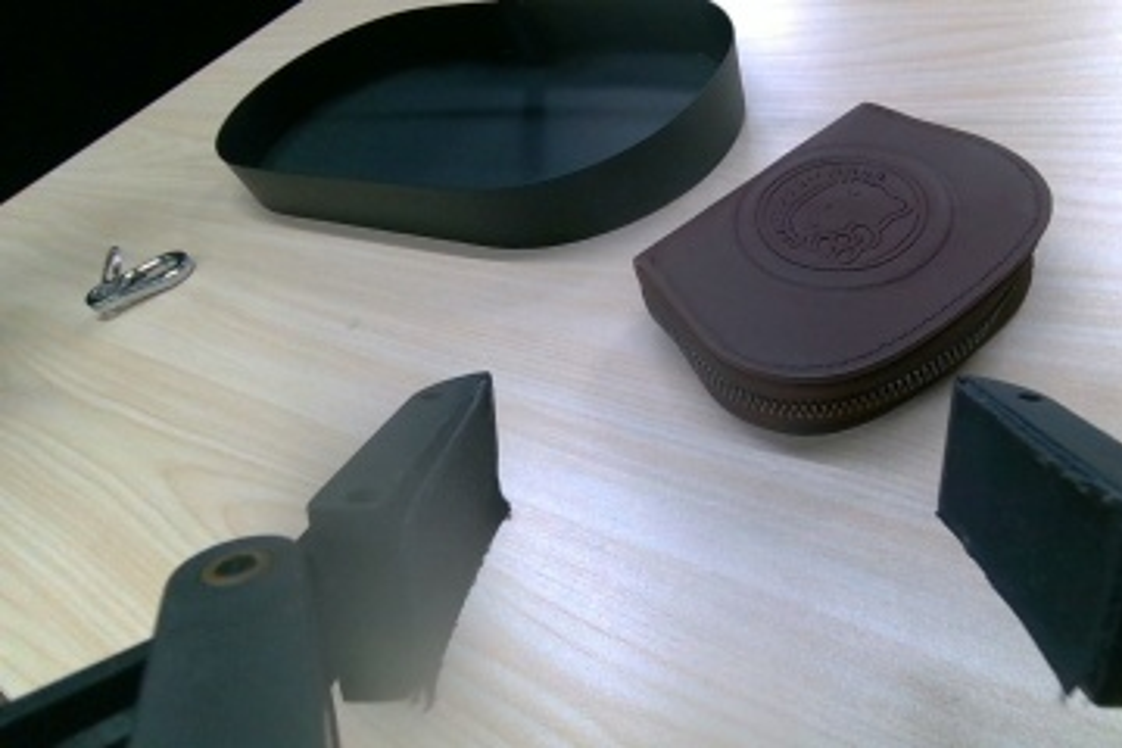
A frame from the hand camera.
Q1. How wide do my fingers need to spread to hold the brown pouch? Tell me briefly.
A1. 108 mm

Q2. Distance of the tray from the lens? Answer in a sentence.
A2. The depth is 345 mm.

